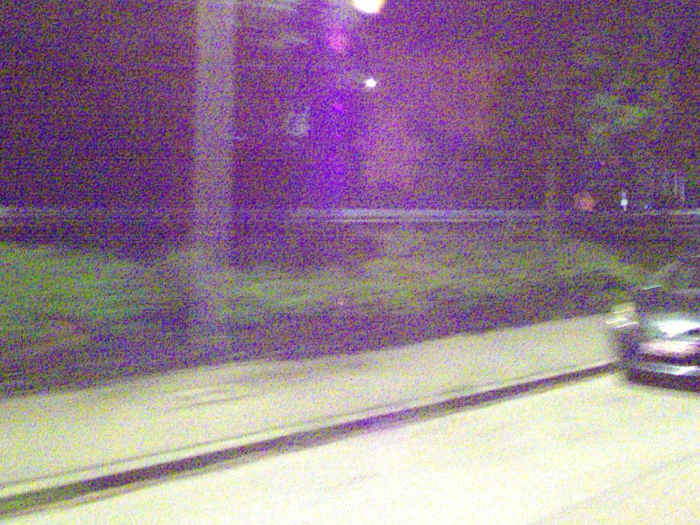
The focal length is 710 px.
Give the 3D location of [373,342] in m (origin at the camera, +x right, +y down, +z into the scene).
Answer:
(0.30, 1.03, 9.62)

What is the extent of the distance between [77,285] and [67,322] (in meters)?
0.62

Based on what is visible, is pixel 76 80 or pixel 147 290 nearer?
pixel 147 290

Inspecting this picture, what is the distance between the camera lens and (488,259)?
15362 mm

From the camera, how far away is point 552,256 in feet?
52.9

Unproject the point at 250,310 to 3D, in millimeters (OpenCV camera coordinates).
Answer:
(-1308, 596, 9338)

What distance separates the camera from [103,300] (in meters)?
8.48

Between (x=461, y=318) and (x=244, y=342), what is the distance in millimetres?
4223

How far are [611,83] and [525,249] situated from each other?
3.89 m

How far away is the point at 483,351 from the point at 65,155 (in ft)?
46.7

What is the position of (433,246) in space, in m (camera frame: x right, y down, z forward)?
(1.75, -0.33, 15.07)

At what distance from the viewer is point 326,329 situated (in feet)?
31.6

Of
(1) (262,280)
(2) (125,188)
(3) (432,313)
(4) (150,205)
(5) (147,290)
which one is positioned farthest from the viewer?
(2) (125,188)

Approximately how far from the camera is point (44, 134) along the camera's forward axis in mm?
18781

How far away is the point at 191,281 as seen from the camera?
9.05m

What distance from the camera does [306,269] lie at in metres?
11.7

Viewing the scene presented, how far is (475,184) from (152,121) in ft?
63.3

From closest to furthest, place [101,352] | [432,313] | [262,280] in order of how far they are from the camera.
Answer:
[101,352], [262,280], [432,313]

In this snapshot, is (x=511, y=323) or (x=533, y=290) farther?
(x=533, y=290)

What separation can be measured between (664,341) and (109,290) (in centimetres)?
644

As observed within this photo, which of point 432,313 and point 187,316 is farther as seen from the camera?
point 432,313

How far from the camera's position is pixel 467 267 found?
13401mm

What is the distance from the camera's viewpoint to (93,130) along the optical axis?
19.6 metres
